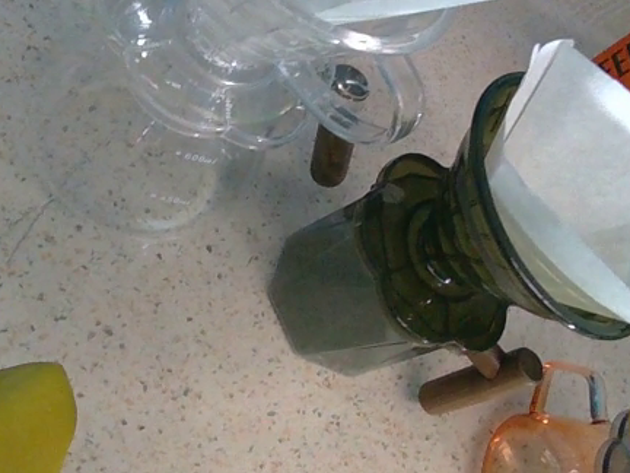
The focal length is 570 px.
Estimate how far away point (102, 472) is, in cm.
24.4
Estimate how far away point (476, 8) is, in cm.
56.5
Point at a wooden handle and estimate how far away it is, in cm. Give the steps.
Location: (464, 387)
Edges: (474, 366), (486, 399)
Size in pixels = √((486 - 474)² + (399 - 366)²) = 35 px
Actual size ≈ 1.8 cm
Depth = focal length · actual size / size in pixels = 570 · 1.8 / 35 = 29.3 cm
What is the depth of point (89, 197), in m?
0.283
